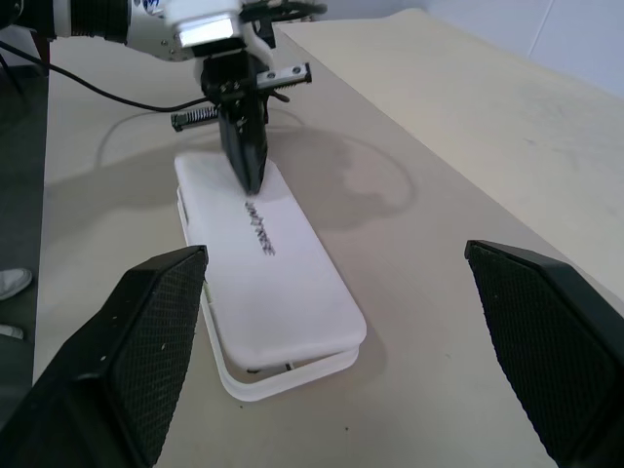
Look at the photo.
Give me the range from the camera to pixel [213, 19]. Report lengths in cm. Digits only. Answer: 24
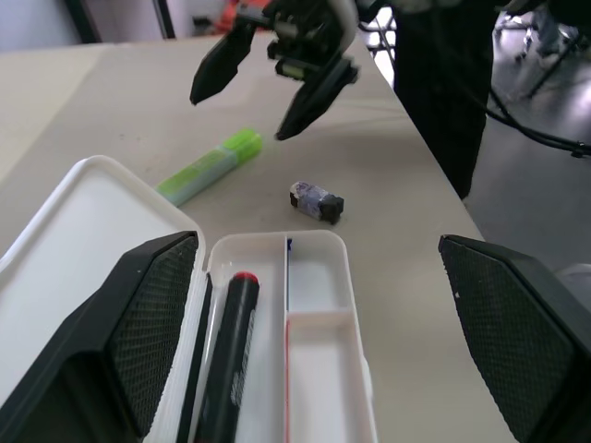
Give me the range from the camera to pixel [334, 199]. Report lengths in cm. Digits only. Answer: 25
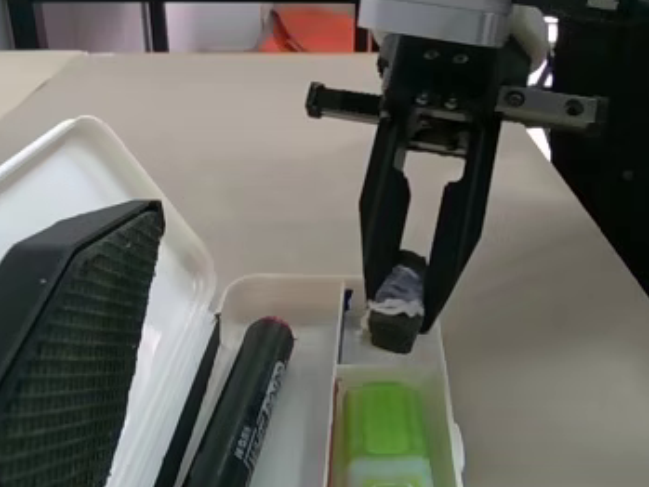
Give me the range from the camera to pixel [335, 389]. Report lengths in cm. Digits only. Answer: 24
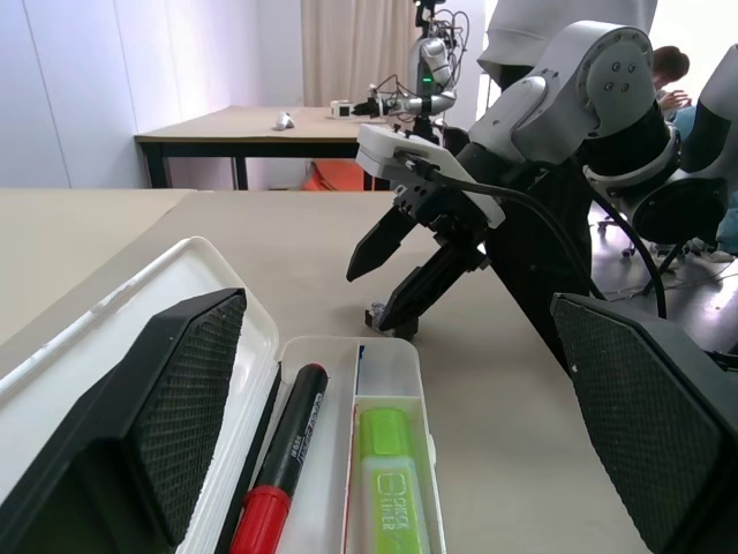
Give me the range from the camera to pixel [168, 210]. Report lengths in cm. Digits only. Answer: 62
